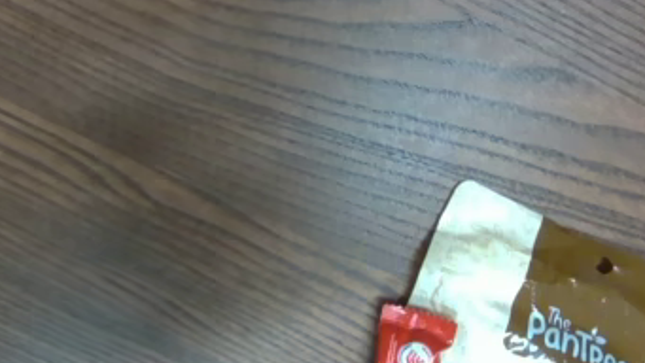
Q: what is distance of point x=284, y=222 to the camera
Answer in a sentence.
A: The estimated depth of point x=284, y=222 from the camera is 11.1 in.
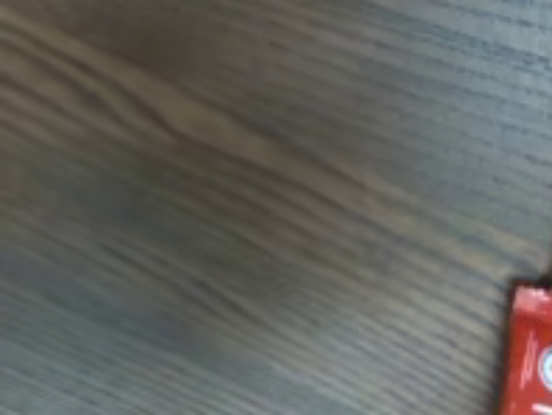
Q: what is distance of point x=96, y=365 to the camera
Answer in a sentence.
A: The estimated depth of point x=96, y=365 from the camera is 11.9 in.
